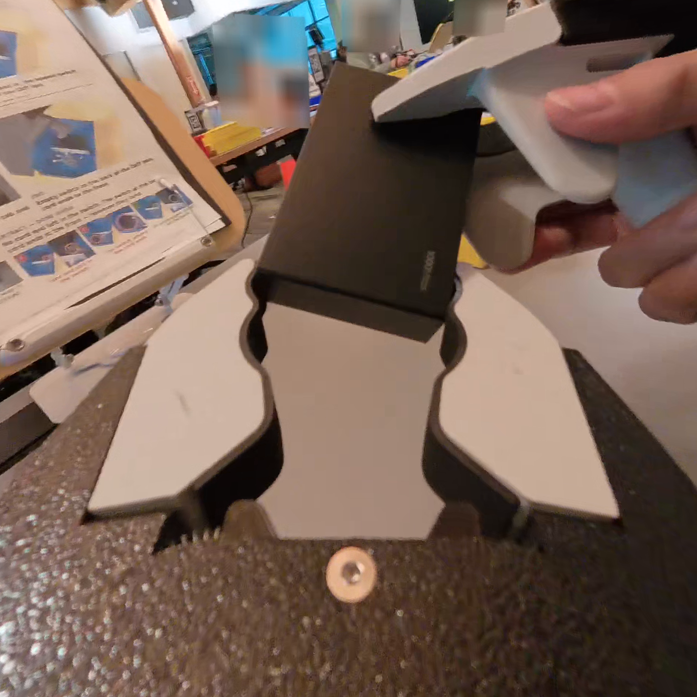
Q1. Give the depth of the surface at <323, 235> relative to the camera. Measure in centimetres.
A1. ~10.8 centimetres

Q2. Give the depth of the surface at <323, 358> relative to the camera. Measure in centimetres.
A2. ~37.5 centimetres

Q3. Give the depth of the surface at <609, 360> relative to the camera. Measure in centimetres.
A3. ~26.7 centimetres

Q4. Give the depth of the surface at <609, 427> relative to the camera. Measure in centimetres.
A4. ~7.4 centimetres

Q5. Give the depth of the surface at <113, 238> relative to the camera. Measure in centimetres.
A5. ~40.0 centimetres

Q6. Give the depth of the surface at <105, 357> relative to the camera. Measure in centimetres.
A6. ~50.5 centimetres

